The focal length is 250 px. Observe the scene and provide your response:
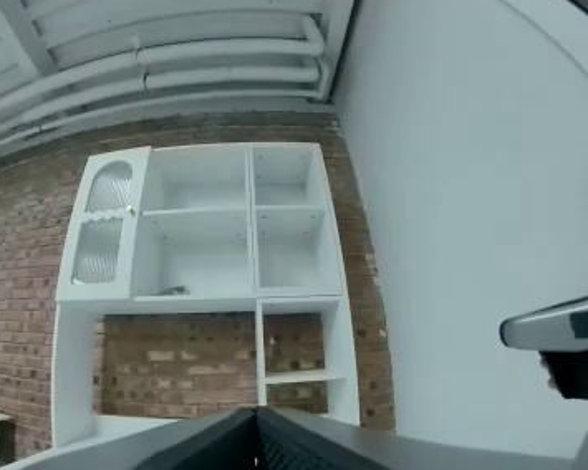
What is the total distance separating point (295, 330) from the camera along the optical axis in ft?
3.370

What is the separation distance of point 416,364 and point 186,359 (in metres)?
0.954

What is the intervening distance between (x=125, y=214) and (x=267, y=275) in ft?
2.015

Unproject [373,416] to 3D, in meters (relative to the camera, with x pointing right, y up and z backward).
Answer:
(0.379, -0.769, -0.902)

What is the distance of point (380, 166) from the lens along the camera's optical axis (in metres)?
1.263

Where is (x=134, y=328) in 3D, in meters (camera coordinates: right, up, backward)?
(-0.692, -0.389, -0.897)

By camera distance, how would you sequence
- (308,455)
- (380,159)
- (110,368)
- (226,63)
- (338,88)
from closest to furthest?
(308,455), (110,368), (380,159), (226,63), (338,88)

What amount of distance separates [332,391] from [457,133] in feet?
3.286

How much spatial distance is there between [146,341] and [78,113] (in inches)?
64.31

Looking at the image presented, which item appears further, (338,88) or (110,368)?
(338,88)

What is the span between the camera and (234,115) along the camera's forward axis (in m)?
1.603

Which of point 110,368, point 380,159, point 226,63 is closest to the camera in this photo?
point 110,368

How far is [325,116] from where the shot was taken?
68.21 inches

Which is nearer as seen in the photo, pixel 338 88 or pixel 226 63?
pixel 226 63

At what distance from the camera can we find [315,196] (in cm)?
109.1

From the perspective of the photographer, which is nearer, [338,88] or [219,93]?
[219,93]

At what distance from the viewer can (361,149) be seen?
56.56 inches

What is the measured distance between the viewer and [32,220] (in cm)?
103.2

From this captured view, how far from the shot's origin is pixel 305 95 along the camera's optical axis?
62.03 inches

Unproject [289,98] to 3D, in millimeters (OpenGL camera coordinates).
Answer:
(-16, 992, -1778)

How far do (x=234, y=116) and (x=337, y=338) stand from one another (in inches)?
58.23

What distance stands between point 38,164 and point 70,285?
1.330 m

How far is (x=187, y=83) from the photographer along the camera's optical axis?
1.321 m
